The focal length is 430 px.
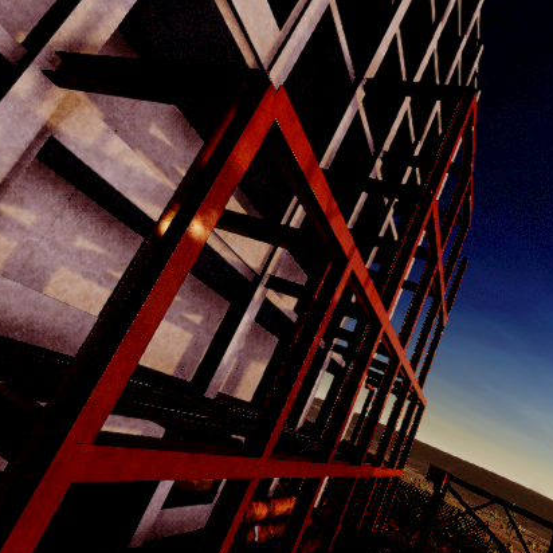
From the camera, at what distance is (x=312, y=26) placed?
1146 cm

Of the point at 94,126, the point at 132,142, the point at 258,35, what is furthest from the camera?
the point at 132,142

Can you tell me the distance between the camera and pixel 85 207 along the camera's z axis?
1228 centimetres

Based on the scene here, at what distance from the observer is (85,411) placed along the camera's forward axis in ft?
12.3

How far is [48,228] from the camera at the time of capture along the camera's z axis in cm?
1163

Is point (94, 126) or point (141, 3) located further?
point (141, 3)

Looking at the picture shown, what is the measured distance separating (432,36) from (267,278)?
50.2 ft

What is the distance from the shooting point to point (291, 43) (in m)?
10.9

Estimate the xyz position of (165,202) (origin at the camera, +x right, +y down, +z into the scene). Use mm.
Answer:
(-2291, -1569, 9230)

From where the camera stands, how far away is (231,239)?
11463 mm

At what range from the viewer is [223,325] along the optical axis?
42.2ft

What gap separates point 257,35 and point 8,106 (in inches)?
236

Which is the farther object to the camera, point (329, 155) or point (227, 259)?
point (329, 155)

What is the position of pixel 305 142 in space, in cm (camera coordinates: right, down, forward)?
(38, -170, 542)

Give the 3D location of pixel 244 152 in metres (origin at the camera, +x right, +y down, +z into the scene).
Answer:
(-0.31, -1.29, 4.49)

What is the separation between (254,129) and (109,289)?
1063cm

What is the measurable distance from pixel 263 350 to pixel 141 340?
19.5m

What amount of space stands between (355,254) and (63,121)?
532 cm

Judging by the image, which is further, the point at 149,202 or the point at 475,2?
the point at 475,2

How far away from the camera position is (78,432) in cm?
376

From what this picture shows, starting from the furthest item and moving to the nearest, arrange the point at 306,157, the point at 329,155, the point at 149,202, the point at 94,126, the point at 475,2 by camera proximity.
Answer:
the point at 475,2 → the point at 329,155 → the point at 149,202 → the point at 94,126 → the point at 306,157

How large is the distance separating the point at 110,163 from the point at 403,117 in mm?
17172

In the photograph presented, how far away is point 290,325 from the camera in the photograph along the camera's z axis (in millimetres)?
16503
